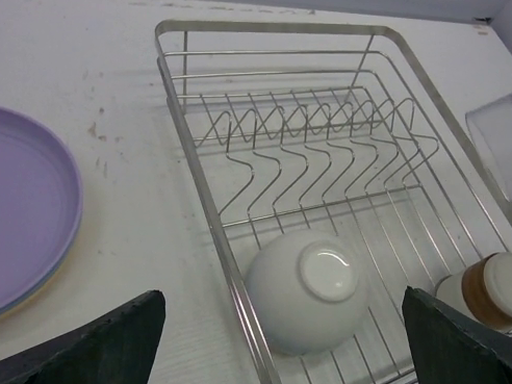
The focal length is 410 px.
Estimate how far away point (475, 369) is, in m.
0.090
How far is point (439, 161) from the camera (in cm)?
59.7
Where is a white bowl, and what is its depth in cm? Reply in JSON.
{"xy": [306, 281], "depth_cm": 32.8}
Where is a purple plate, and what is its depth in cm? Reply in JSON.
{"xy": [26, 177], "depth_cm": 35.2}
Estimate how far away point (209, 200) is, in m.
0.316
